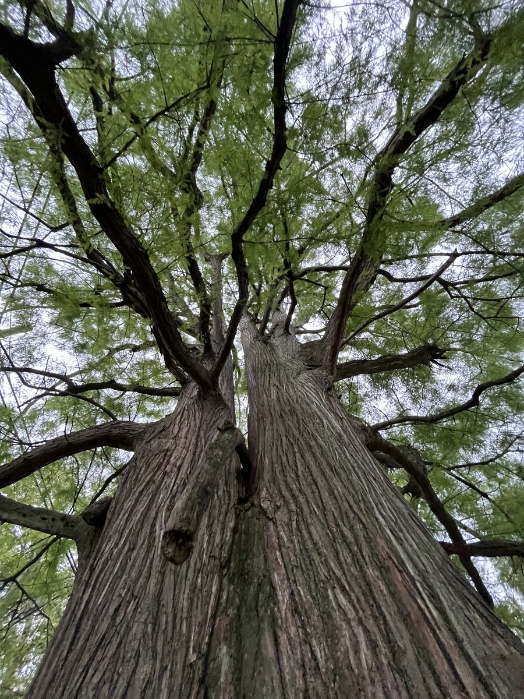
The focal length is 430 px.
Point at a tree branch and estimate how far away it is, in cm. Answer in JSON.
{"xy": [383, 189], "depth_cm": 453.7}
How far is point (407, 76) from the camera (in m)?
3.944
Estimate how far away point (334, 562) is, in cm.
378.9
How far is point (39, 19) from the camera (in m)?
3.327
